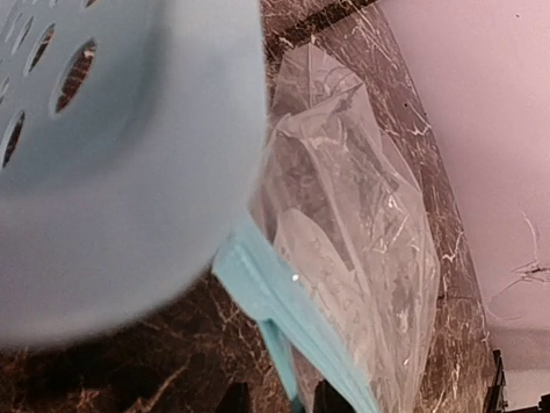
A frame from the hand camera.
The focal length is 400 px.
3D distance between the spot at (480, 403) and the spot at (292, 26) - 46 centimeters
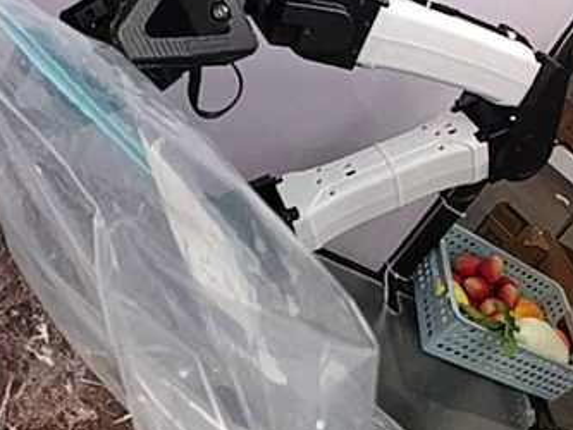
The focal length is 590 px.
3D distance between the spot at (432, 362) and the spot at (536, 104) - 39 centimeters
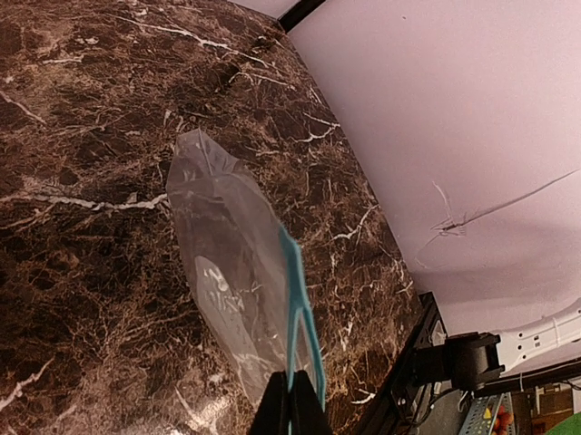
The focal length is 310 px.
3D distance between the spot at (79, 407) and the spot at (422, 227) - 64 centimeters
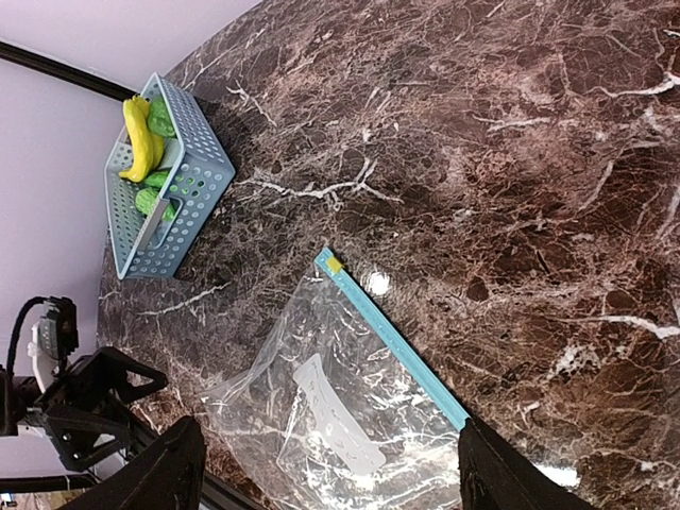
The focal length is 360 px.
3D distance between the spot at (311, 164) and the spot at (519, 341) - 25 centimeters
